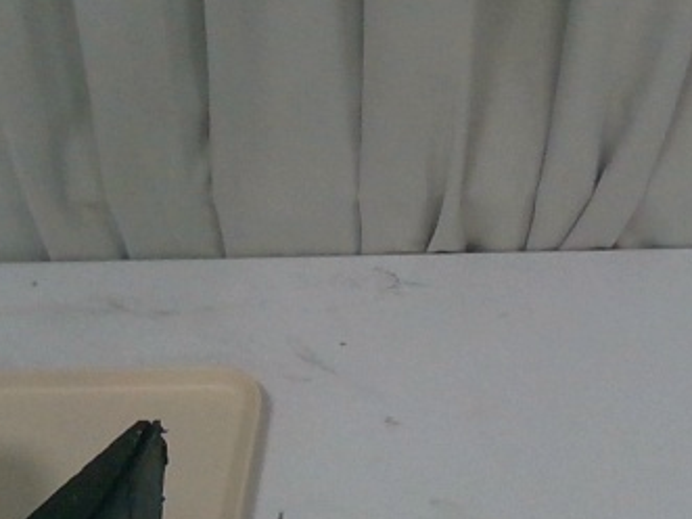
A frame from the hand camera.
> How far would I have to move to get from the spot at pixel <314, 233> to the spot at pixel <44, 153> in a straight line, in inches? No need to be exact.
Best guess: 7 inches.
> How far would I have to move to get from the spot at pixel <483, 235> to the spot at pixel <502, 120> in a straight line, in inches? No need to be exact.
Best guess: 4 inches.
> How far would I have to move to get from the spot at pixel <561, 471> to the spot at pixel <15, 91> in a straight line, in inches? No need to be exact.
Best guess: 16 inches.
